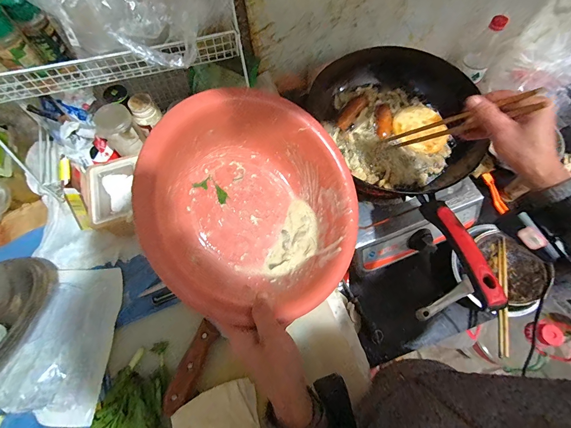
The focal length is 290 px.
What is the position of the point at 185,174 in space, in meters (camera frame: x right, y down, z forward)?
(-0.130, -0.051, 0.378)

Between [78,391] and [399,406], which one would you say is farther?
[78,391]

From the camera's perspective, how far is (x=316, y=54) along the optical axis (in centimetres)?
64.6

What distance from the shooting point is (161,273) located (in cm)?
27.9

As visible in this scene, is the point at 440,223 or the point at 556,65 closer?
the point at 440,223

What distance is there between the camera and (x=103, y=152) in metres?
0.541

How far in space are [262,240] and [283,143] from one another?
14.5cm

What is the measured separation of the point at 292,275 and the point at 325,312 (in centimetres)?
11.7

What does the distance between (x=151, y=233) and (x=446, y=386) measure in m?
0.355

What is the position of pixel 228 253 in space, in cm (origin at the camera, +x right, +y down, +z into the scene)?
(-7.6, 5.3, 39.1)

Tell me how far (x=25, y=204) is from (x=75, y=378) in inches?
14.49

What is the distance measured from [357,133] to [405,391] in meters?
0.438

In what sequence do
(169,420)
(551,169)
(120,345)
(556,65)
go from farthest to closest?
(556,65) → (120,345) → (169,420) → (551,169)

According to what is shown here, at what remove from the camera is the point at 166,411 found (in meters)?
0.407

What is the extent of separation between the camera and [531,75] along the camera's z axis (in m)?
0.806

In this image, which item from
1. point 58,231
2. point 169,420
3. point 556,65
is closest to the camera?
point 169,420

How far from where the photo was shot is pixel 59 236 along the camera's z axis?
0.519m

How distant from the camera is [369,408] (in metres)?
0.375

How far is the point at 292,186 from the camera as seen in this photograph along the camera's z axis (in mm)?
458

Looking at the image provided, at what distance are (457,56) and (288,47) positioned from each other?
1.479ft

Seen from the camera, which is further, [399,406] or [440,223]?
[440,223]

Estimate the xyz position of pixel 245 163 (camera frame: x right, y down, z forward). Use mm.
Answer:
(-59, -74, 428)

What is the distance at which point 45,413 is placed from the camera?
0.382 metres
